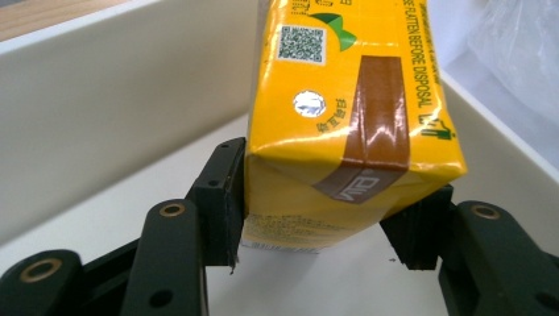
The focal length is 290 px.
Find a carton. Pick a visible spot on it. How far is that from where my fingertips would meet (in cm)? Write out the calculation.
Where the fingertips would meet: at (305, 163), depth ≈ 11.2 cm
Carton: at (342, 124), depth ≈ 5.9 cm
Ahead = object depth − fingertip depth = 5.9 − 11.2 = -5.3 cm
Right of the fingertips ≈ 0.3 cm
Down from the fingertips ≈ -0.9 cm
Distance = √(ahead² + right² + down²) = √((-5.3)² + 0.3² + (-0.9)²) = 5.4 cm
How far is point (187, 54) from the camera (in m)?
0.12
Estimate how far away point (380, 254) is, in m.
0.15
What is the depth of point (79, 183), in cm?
13.8
